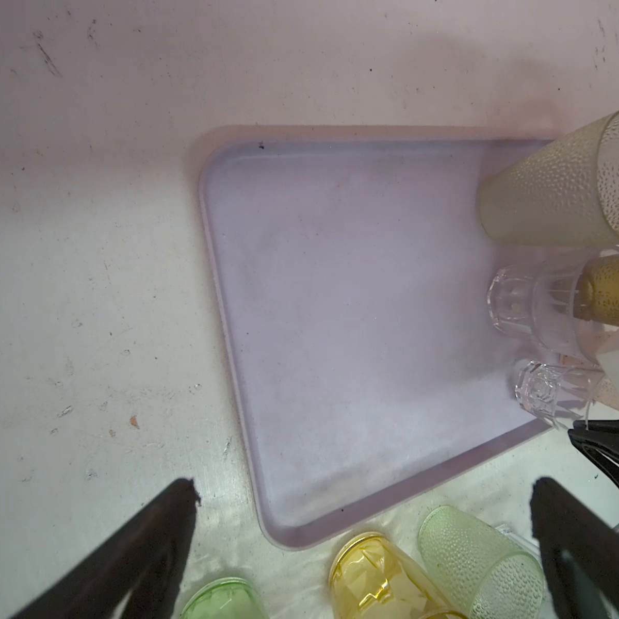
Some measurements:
What's the left-right separation from the fingertips to the pale green dimpled tumbler at column 489, row 576? Report lengths in inches. Answer: Probably 3.5 inches to the right.
My camera shows the pale green dimpled tumbler at column 489, row 576; should I move up or down in this frame to point straight at it? Answer: Down, in the image.
how much further forward from fingertips to the pale green dimpled tumbler at column 489, row 576
Report lengths in inches. Answer: 2.8 inches from the fingertips.
Say whether the tray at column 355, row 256 is less than 10 inches from the pincer tips. Answer: yes
